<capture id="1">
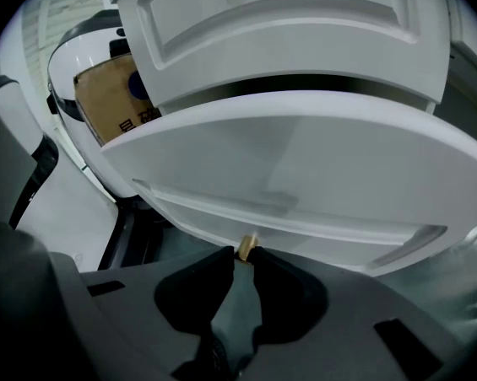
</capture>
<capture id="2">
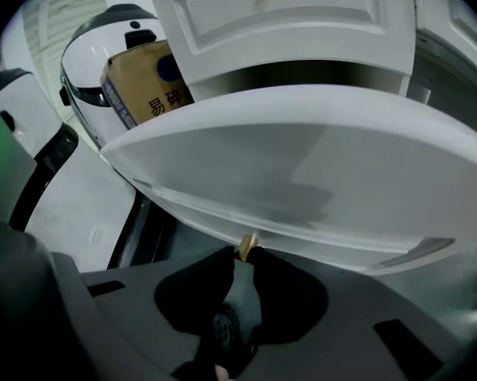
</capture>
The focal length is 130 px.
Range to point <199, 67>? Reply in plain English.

It's 6.6in away.

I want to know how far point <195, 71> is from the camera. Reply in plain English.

Its depth is about 6.9in.

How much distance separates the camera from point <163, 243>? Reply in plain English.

Somewhere near 23.8in.

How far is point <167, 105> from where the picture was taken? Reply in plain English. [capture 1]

Somewhere near 6.7in.

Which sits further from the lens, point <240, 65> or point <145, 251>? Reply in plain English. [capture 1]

It's point <145, 251>.

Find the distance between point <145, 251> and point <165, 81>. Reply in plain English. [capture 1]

I'd say 28.4in.

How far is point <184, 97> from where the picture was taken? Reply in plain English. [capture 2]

12.1in.

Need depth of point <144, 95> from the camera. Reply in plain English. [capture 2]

Roughly 8.7in.

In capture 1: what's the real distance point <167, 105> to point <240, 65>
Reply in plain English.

Just about 5.5in.

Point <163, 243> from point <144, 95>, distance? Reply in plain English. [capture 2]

About 25.7in apart.

